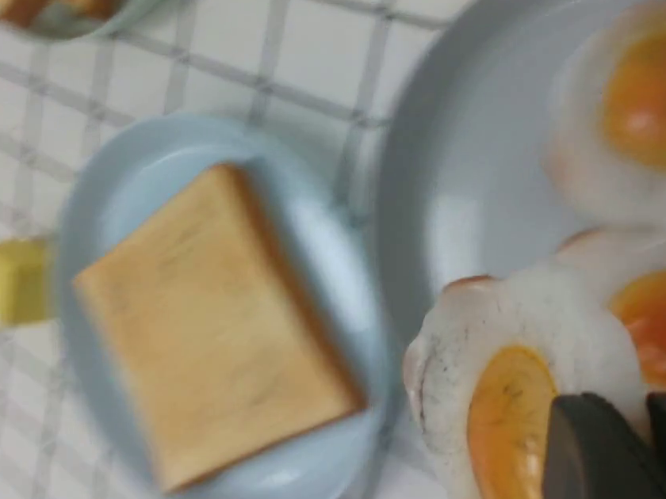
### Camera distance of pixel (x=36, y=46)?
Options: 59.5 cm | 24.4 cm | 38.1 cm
38.1 cm

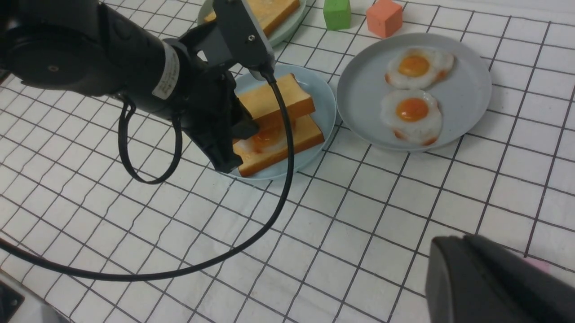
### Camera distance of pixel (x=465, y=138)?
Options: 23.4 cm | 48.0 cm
48.0 cm

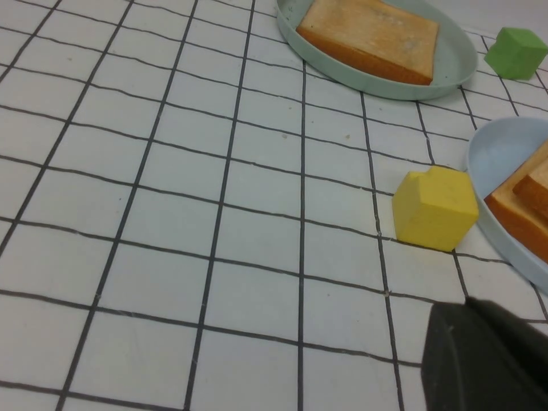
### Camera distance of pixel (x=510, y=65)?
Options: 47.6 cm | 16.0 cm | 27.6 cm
47.6 cm

